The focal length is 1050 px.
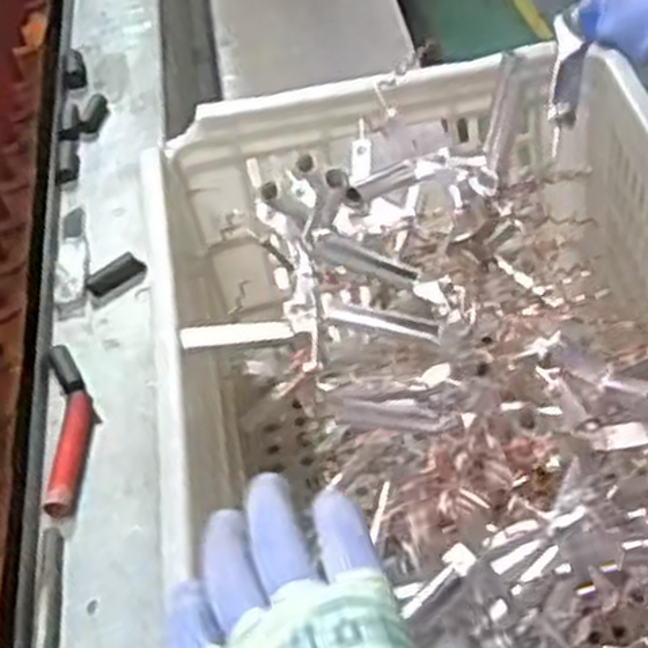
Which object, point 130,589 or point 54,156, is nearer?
point 130,589

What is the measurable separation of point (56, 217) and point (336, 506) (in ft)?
1.822

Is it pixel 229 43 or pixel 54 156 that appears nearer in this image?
pixel 54 156

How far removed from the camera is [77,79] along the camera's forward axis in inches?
41.82

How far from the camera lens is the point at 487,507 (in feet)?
1.959

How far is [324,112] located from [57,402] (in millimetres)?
289

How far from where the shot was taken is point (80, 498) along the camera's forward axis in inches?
27.21

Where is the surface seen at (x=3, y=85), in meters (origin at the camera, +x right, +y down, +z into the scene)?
(-0.278, -0.210, 0.970)

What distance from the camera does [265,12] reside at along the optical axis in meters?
1.528

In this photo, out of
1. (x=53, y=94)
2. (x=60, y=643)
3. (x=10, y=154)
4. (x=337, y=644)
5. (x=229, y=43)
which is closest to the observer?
(x=337, y=644)

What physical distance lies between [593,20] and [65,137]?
0.703 m

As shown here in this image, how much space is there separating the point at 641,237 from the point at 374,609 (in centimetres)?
48.1

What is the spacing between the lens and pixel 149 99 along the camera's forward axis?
3.390ft

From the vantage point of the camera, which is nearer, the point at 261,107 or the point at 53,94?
the point at 261,107

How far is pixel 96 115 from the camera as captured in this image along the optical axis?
101.6cm

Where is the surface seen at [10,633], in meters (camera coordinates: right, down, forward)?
(-0.172, 0.172, 0.611)

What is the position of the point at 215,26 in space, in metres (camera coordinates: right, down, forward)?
(-0.148, -0.419, 1.512)

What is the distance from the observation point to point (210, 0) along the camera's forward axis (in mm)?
1552

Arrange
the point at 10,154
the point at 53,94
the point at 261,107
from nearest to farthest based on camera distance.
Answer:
the point at 261,107 < the point at 10,154 < the point at 53,94

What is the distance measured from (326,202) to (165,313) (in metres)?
0.116

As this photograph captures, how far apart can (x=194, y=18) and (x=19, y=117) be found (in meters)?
0.602

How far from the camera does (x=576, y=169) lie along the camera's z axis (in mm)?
893

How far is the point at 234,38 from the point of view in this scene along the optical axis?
58.14 inches
